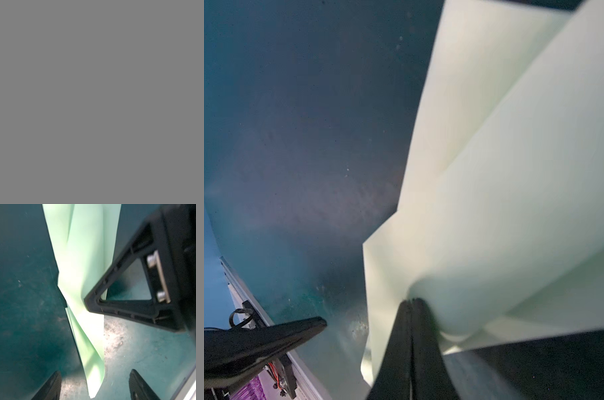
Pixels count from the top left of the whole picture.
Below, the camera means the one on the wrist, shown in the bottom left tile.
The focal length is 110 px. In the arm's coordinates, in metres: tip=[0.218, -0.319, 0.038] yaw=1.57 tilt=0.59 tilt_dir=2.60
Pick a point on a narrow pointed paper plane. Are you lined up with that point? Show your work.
Narrow pointed paper plane: pixel (86, 271)
Spot straight below the gripper: (86, 357)
Error right in the image ~ 0.000 m
Error up in the image ~ 0.087 m
Image right, in the arm's axes = (cos(yaw), sin(yaw)) = (cos(1.57), sin(1.57)) = (0.001, 1.000)
Image up, in the arm's axes = (-sin(yaw), cos(yaw)) = (-1.000, 0.001)
Move = error right * image right + error up * image up = 0.000 * (0.001, 1.000) + 0.087 * (-1.000, 0.001) = (-0.087, 0.000) m
Goal = tip + move = (0.218, -0.319) + (-0.087, 0.000) = (0.131, -0.319) m
Length of the move = sqrt((-0.087)**2 + 0.000**2) = 0.087 m
Lined up (within 0.02 m)? 0.087 >= 0.02, so no
